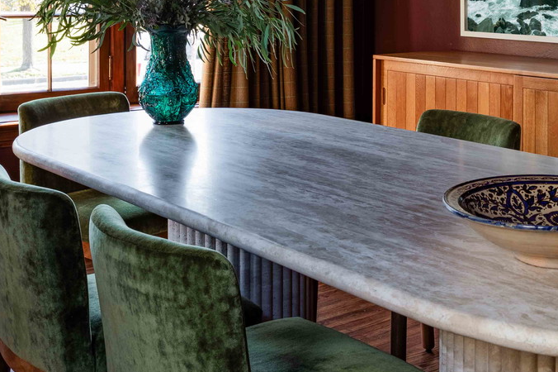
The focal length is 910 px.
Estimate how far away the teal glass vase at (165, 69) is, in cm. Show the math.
Endpoints: (168, 25), (168, 124)
Physical size ≈ 32.4 cm
Size in the image = 124 - 25 = 99 px
Distance from the camera = focal length · physical size / size in the image = 910 · 32.4 / 99 = 297.8 cm
